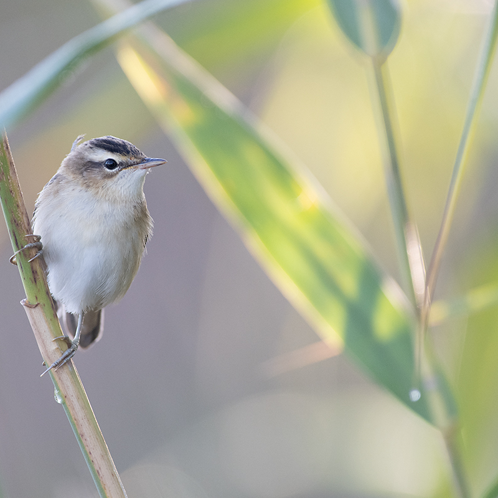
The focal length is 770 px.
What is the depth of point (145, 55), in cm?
29.2
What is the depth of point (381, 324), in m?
0.280
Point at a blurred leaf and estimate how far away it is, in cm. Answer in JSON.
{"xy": [279, 215], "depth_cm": 29.6}
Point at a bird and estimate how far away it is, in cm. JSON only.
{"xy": [91, 234], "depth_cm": 35.9}
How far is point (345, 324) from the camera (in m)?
0.282
